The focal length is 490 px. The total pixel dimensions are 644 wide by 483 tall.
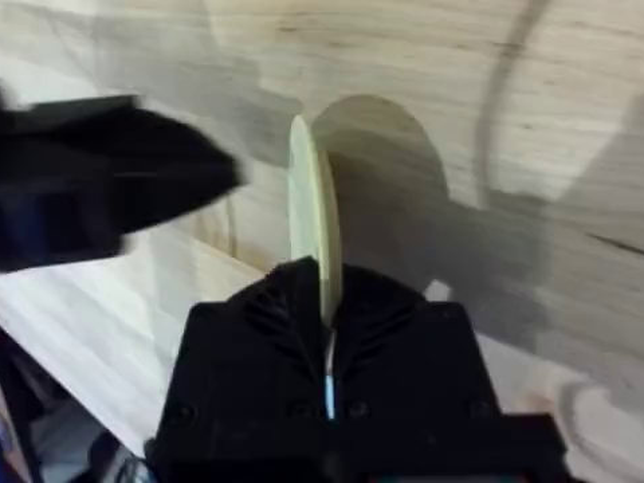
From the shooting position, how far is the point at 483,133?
19.2 cm

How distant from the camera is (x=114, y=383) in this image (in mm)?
555

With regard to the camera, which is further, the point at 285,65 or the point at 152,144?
the point at 285,65

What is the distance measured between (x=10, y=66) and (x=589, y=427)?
51.0cm

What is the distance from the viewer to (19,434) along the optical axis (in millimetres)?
1371

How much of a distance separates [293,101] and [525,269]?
0.135m

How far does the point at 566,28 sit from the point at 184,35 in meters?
0.204

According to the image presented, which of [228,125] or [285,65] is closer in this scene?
[285,65]

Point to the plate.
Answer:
(314, 189)

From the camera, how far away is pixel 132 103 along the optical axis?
23.3 centimetres

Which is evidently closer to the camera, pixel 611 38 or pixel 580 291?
pixel 611 38

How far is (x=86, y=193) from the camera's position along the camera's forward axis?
0.177m

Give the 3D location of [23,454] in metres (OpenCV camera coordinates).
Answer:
(-0.848, 0.605, 1.404)

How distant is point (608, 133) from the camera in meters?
0.165

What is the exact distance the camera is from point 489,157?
0.194m

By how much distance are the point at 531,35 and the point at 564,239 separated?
0.076m

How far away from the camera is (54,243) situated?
0.183 m

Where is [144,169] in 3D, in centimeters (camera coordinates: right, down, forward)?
(-7.1, -2.9, 19.6)
